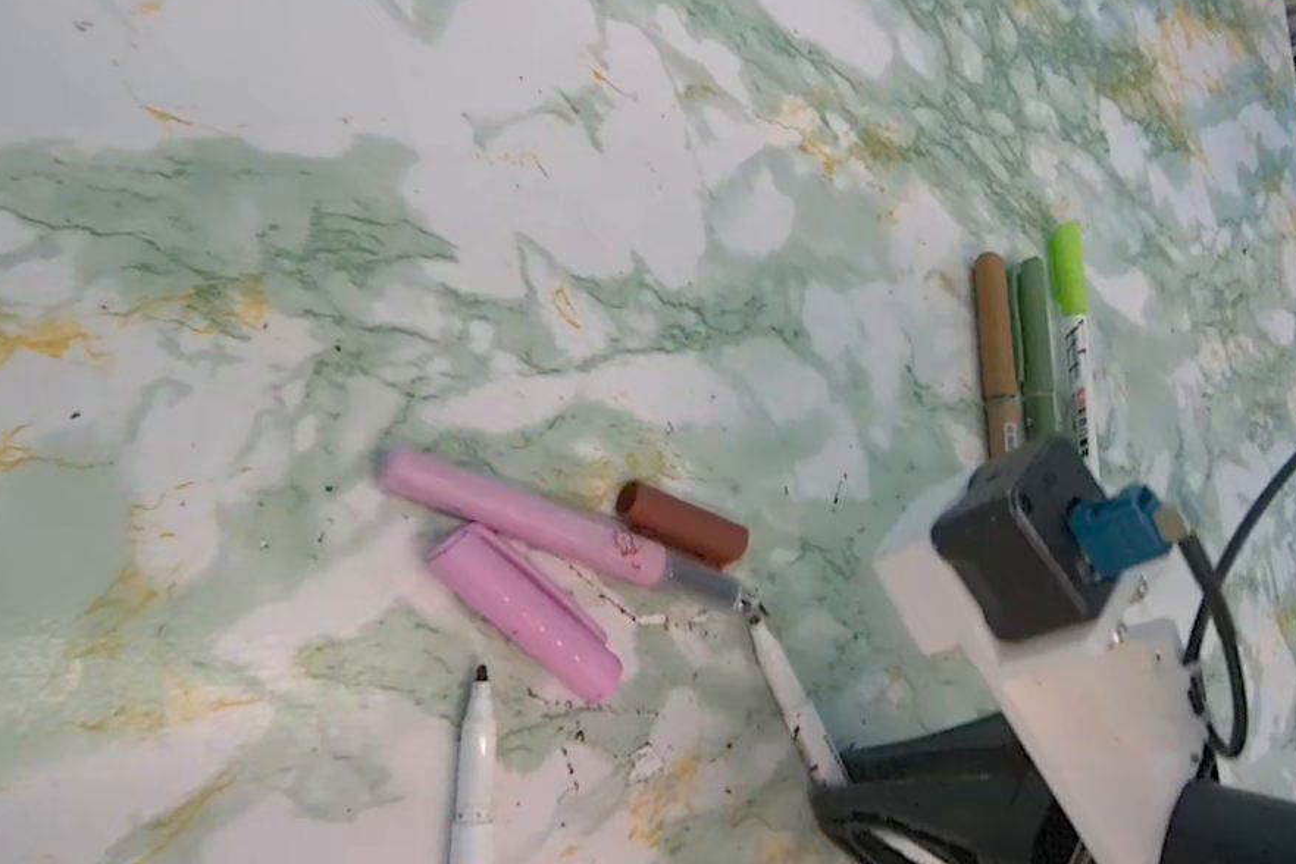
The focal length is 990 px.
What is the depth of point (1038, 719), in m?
0.22
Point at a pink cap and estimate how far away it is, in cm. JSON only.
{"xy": [500, 584], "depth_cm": 23.9}
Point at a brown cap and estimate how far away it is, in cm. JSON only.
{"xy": [657, 510], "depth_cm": 27.7}
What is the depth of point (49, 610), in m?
0.19
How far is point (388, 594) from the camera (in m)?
0.23
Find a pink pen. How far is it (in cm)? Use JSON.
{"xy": [460, 492], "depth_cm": 23.8}
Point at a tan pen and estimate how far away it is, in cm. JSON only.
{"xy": [989, 266], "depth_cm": 41.3}
